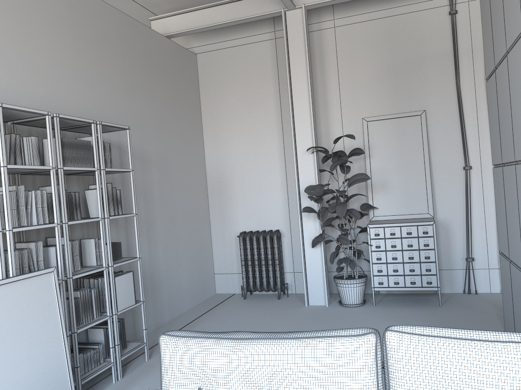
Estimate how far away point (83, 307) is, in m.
3.724
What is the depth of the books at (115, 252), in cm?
425.1
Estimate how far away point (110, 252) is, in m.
4.212
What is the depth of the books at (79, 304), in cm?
371.1
